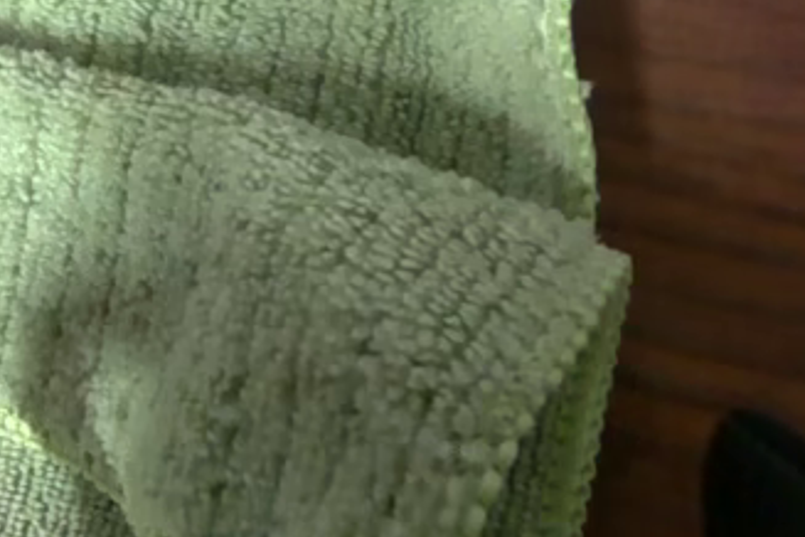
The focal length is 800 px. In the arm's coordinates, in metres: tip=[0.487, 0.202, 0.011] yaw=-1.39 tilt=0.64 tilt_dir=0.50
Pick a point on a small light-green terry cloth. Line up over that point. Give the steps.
Small light-green terry cloth: pixel (119, 168)
Where the gripper would land: (316, 467)
Offset right in the image ≈ -0.028 m
Offset up in the image ≈ 0.037 m
Image right, in the arm's axes = (cos(yaw), sin(yaw)) = (cos(-1.39), sin(-1.39)) = (0.180, -0.984)
Image up, in the arm's axes = (-sin(yaw), cos(yaw)) = (0.984, 0.180)
Move = offset right × image right + offset up × image up = -0.028 × (0.180, -0.984) + 0.037 × (0.984, 0.180) = (0.031, 0.034) m
New position = tip + move = (0.487, 0.202) + (0.031, 0.034) = (0.518, 0.236) m
Distance to move = √(0.031² + 0.034²) = 0.046 m
Already lined up (within 0.02 m)? 0.046 ≥ 0.02, so no
